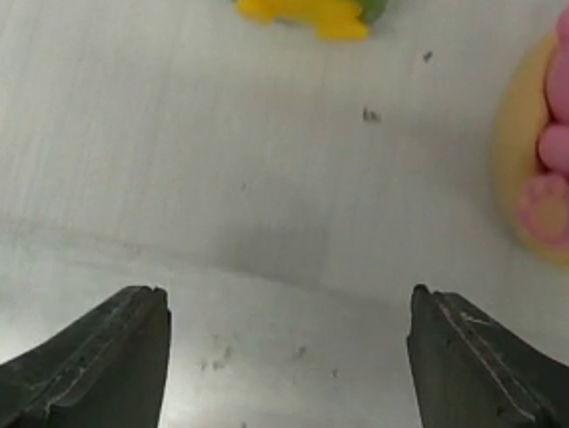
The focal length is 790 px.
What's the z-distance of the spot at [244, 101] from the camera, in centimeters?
I'd estimate 18.9 centimeters.

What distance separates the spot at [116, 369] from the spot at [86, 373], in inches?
About 0.5 inches, straight-line.

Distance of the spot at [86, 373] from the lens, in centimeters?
I'd say 10.0 centimeters.

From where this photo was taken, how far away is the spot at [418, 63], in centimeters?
19.0 centimeters.

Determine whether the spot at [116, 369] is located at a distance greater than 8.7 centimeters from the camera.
yes

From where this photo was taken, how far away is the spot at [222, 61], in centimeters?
Estimated at 19.0 centimeters.

